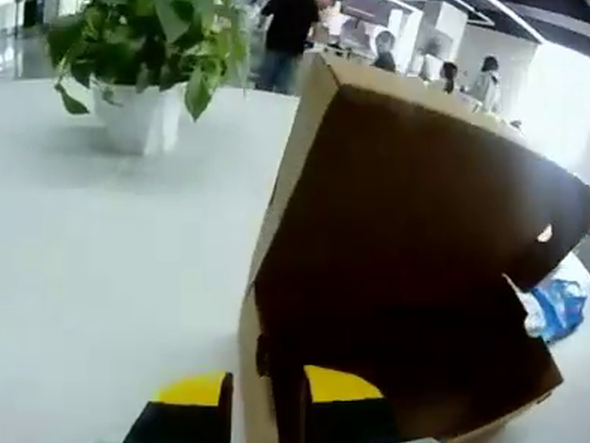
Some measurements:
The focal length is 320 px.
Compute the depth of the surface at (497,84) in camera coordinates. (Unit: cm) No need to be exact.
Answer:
288 cm
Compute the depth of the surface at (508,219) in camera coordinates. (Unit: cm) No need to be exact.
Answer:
23 cm
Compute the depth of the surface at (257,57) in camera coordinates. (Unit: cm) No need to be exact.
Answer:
265 cm
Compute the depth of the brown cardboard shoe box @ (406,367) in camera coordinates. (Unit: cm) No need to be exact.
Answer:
29 cm
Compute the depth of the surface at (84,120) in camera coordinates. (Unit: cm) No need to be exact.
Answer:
57 cm
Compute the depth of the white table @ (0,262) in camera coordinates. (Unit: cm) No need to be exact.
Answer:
24 cm
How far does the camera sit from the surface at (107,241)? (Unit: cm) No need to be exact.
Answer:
32 cm
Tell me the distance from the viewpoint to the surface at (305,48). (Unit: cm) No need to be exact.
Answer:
263 cm
